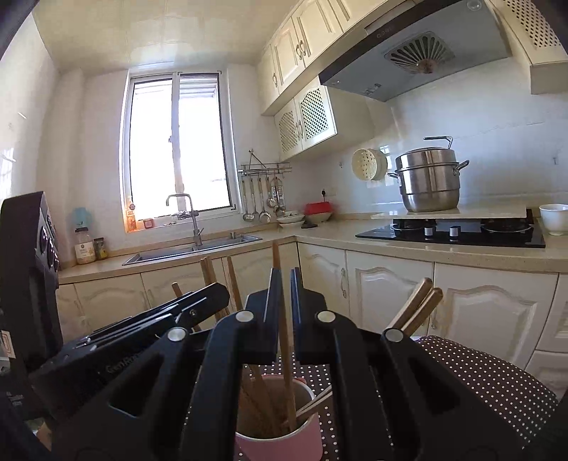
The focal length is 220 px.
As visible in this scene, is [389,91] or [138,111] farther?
[138,111]

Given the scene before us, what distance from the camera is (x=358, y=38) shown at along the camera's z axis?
769 mm

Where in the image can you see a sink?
(192, 250)

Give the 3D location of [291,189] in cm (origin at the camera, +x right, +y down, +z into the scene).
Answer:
(5.5, -24.5, 184.1)

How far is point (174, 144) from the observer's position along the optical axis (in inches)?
58.87

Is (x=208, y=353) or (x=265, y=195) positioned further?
(x=265, y=195)

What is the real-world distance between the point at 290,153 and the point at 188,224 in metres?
0.935

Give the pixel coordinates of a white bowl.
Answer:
[554,216]

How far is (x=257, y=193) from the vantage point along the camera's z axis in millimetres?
1719

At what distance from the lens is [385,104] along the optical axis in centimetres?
111.9

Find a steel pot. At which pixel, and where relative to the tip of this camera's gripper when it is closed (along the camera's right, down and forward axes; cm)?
(430, 181), offset (53.6, -17.6, 54.6)

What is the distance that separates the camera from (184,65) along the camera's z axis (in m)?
1.455

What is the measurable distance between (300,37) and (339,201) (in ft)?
4.157

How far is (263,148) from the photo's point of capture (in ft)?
5.727

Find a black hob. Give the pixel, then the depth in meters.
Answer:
(451, 234), 0.530 meters

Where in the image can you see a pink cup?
(284, 447)

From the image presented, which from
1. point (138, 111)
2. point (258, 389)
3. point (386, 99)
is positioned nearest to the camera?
point (258, 389)

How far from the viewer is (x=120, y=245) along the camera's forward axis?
1233 mm

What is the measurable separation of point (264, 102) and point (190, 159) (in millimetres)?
763

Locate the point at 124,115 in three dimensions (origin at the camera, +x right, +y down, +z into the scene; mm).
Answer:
(-1275, -820, 1237)

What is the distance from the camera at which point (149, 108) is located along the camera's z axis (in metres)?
1.407

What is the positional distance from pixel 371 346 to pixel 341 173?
5.466ft

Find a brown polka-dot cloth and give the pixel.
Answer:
(479,376)
